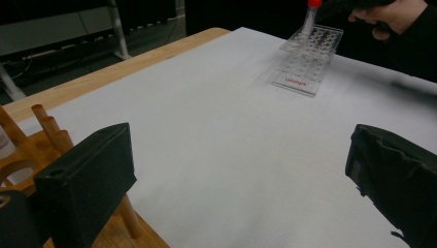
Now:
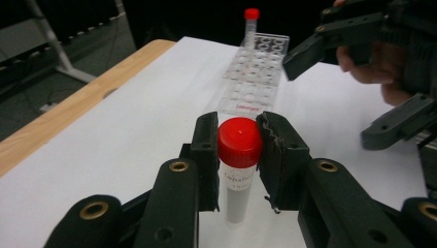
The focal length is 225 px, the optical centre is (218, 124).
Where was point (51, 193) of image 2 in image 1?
[121, 111]
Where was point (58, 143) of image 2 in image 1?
[129, 80]
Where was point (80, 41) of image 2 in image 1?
[138, 34]
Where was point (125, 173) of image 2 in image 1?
[182, 109]
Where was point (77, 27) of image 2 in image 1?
[139, 21]
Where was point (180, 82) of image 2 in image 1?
[235, 57]
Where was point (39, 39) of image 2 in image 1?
[108, 24]
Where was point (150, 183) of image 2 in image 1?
[203, 120]
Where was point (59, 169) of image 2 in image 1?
[129, 97]
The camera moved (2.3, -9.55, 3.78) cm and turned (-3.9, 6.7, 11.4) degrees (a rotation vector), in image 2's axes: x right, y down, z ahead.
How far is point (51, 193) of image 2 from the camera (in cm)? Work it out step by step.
In image 1: (121, 111)
Lens distortion: small
With the camera's turn undone = (121, 111) rotated by (3.9, -6.7, -11.4) degrees = (85, 118)
Parallax in y = 118 - 193 = -75 px
Pixels from centre = 118 - 124 = -6 px
Depth = (focal length × move down - pixels from centre × move ahead) / parallax = (225 × (-9.55) - (-6) × 3.78) / (-75) = (-2148.75 - (-22.68)) / (-75) = -2126.07 / (-75) = 28.3 cm
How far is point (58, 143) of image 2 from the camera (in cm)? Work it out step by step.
In image 1: (129, 80)
Lens distortion: small
With the camera's turn undone = (129, 80) rotated by (3.9, -6.7, -11.4) degrees = (86, 84)
Parallax in y = 84 - 143 = -59 px
Pixels from centre = 84 - 124 = -40 px
Depth = (focal length × move down - pixels from centre × move ahead) / parallax = (225 × (-9.55) - (-40) × 3.78) / (-59) = (-2148.75 - (-151.2)) / (-59) = -1997.55 / (-59) = 33.9 cm
